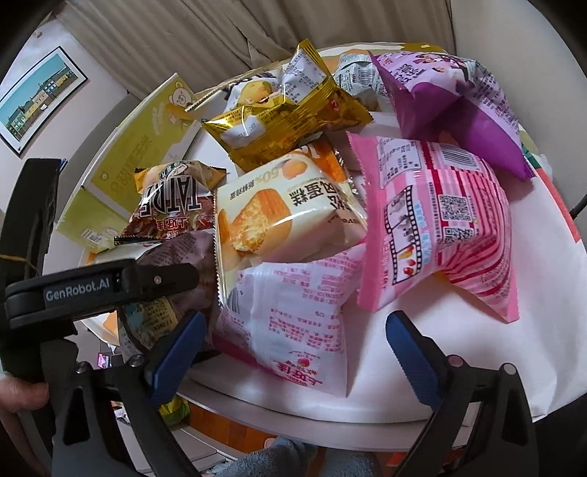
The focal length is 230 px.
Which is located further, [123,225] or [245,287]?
[123,225]

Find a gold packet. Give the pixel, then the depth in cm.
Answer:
(290, 120), 14.3 cm

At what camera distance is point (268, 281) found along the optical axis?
0.098 meters

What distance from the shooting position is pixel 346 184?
14.7 cm

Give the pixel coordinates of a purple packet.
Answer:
[451,103]

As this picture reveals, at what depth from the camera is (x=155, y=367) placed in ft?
0.198

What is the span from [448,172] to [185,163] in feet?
0.738

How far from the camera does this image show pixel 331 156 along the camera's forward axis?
0.157 metres

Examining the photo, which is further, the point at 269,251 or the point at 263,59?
the point at 263,59

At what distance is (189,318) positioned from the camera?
0.300 feet

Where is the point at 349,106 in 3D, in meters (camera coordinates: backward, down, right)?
(-0.152, -0.117, 0.046)

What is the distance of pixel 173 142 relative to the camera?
1.003 feet

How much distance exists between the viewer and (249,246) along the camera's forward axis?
13.2 cm

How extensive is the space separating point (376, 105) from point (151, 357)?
0.898 feet

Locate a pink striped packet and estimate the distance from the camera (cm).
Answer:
(440,234), 8.1 cm

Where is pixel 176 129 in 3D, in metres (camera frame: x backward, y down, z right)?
(-0.309, -0.208, -0.201)

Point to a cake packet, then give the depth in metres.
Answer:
(282, 217), 0.128 metres

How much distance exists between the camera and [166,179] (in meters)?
0.186

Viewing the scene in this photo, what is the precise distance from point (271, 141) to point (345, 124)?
63 millimetres

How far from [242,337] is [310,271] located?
0.062 m

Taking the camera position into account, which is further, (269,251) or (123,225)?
(123,225)

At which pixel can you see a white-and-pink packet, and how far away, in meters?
(294, 315), 0.100 meters
